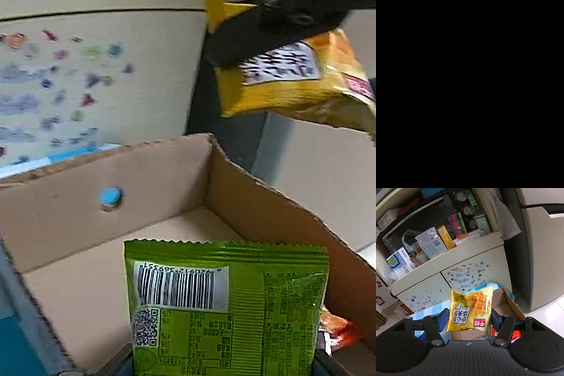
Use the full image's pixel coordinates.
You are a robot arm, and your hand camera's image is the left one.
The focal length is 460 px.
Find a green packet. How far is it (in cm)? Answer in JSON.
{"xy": [225, 356], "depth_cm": 13.7}
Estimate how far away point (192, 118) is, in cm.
59.8
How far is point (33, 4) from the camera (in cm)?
31.6
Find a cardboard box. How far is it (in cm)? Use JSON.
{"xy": [277, 209], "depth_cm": 34.0}
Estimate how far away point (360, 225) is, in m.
0.80
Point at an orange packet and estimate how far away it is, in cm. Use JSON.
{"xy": [342, 330], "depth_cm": 28.4}
